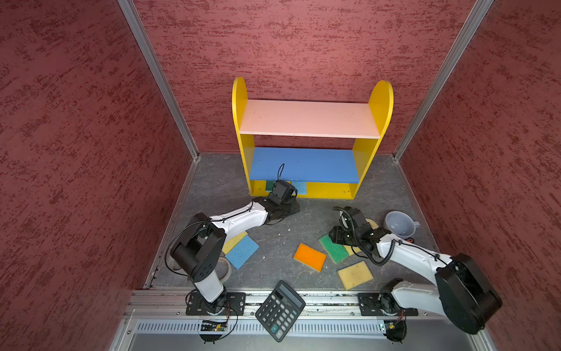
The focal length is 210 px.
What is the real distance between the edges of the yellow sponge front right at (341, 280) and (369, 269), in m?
0.12
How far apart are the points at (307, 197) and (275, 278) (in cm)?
39.2
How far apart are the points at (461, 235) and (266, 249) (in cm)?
76.6
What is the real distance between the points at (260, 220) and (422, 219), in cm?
84.9
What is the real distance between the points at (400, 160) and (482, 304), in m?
0.97
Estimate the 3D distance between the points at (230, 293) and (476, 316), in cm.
69.7
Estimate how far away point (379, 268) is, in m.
0.83
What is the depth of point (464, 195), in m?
0.81
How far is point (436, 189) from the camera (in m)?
0.95
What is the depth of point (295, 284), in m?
0.80
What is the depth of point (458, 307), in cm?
43.2
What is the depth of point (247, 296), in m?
0.79
